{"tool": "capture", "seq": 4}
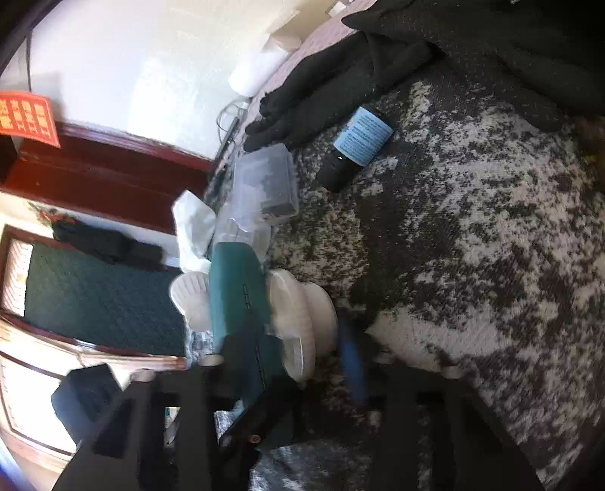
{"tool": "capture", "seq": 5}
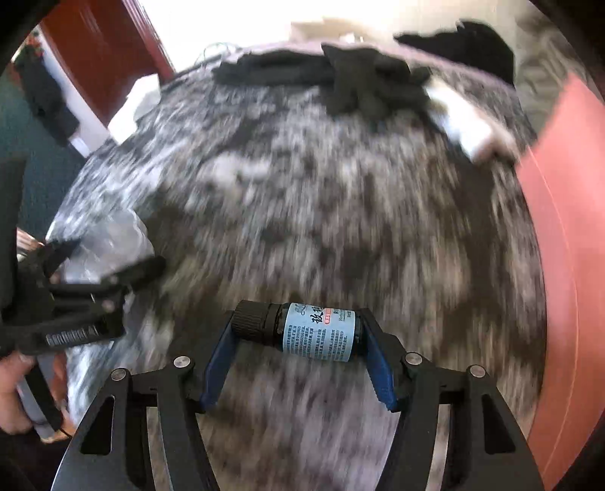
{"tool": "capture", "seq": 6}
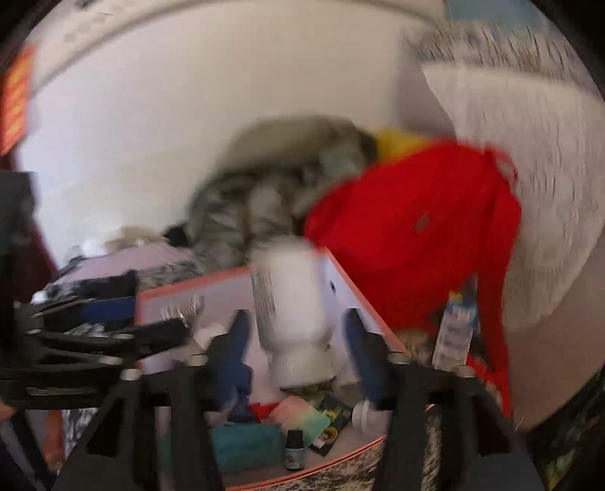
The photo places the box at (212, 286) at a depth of 0.386 m.
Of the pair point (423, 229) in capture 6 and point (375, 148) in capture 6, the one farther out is point (375, 148) in capture 6.
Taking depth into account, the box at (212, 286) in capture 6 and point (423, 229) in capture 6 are 0.394 m apart.
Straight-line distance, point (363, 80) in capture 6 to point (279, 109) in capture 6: 0.324 m.
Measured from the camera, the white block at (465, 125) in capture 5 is 0.135 m away.
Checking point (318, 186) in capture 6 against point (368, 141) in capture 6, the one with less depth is point (318, 186) in capture 6.
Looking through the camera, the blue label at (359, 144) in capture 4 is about 0.113 m away.
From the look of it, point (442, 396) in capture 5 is 0.057 m from the camera.
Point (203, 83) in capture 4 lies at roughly 0.445 m from the camera.
